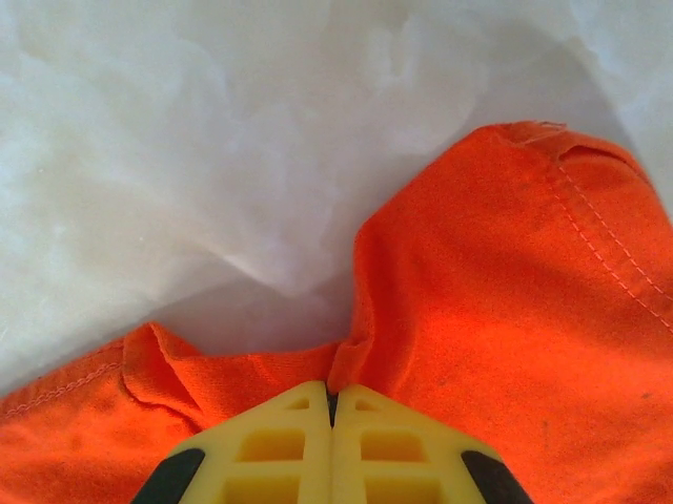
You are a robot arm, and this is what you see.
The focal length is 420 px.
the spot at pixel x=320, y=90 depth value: 10.5 cm
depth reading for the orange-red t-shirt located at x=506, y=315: 11.0 cm
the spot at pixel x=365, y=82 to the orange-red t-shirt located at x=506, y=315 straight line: 7.1 cm
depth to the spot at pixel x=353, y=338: 11.4 cm
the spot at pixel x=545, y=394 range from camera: 12.0 cm
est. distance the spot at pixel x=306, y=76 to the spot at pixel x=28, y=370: 11.5 cm
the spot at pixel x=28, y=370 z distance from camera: 12.0 cm
